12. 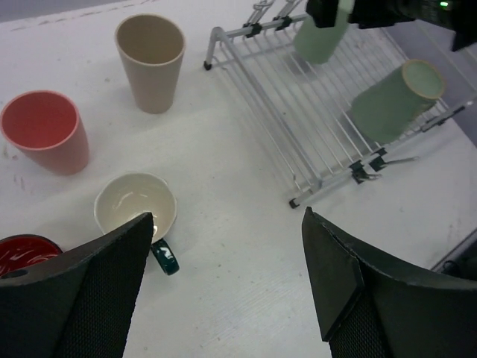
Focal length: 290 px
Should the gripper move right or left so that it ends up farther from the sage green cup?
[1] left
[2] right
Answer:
[1]
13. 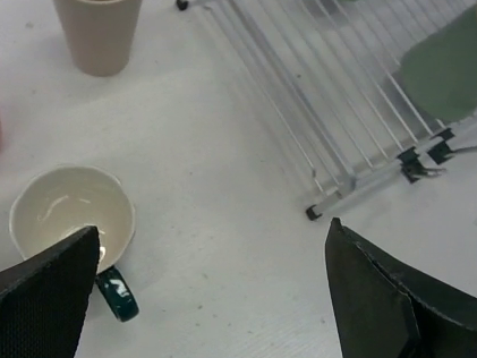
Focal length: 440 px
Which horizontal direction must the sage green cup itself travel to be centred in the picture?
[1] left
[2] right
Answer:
[1]
